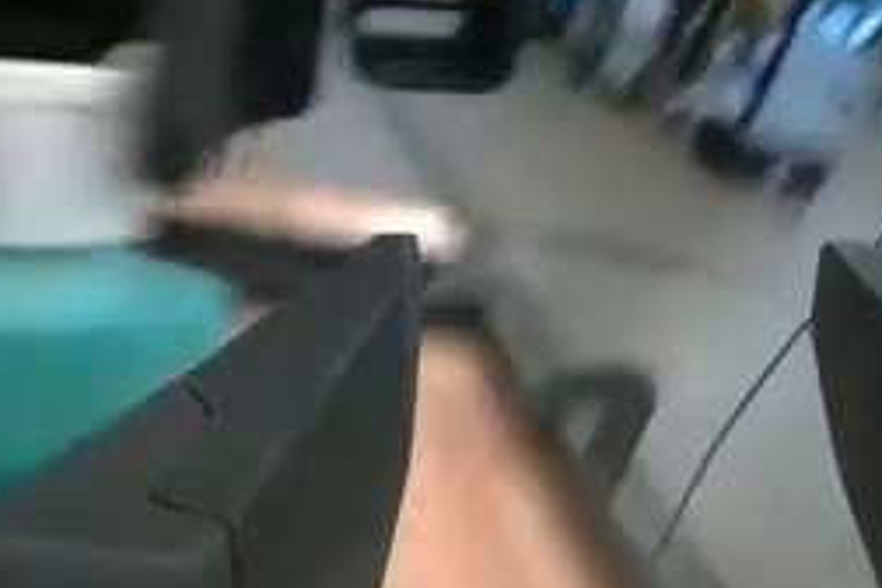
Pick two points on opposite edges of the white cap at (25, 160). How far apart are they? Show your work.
Physical size ≈ 2.2 cm
Endpoints: (21, 245), (31, 59)
Size in the image = √((31 - 21)² + (245 - 59)²) = 186 px
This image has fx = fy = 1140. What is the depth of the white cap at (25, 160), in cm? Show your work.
Distance = focal length · physical size / size in the image = 1140 · 2.2 / 186 = 13.5 cm
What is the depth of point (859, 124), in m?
4.853
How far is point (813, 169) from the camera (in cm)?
464.4
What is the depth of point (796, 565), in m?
2.247
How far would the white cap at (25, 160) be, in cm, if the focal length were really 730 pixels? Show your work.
Distance = focal length · physical size / size in the image = 730 · 2.2 / 186 = 8.6 cm
